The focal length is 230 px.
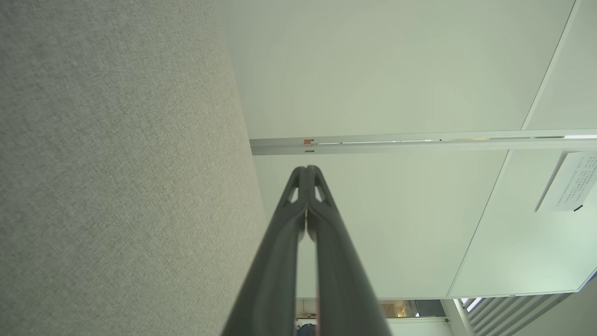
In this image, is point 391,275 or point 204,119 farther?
point 391,275

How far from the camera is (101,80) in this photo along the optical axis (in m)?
0.15

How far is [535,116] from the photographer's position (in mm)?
684

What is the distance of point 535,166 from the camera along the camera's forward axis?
0.77 metres

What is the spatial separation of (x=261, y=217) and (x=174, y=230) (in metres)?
0.34

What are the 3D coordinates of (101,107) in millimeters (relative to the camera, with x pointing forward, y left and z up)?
(155, 139, 38)

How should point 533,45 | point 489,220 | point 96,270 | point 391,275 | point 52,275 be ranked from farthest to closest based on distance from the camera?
1. point 391,275
2. point 489,220
3. point 533,45
4. point 96,270
5. point 52,275

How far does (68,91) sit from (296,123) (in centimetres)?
67.8

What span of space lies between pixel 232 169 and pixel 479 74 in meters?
0.75

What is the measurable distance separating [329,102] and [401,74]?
23.0 centimetres

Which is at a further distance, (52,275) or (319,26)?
(319,26)

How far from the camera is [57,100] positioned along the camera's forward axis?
0.419 feet

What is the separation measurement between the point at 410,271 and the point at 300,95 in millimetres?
1008

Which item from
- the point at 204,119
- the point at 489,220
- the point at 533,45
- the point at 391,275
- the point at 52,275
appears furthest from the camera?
the point at 391,275

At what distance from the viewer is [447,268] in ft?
3.52

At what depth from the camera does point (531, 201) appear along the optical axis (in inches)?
33.15

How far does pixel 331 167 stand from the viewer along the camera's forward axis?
0.87 m

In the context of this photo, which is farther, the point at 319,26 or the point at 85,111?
the point at 319,26

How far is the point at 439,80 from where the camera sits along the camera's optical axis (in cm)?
67.4

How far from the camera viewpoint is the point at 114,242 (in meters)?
0.17

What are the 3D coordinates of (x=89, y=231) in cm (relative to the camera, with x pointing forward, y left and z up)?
(14.8, 14.3, -4.9)

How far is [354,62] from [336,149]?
11.51 inches

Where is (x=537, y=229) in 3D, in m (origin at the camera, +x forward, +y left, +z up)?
(0.896, -1.001, -0.289)
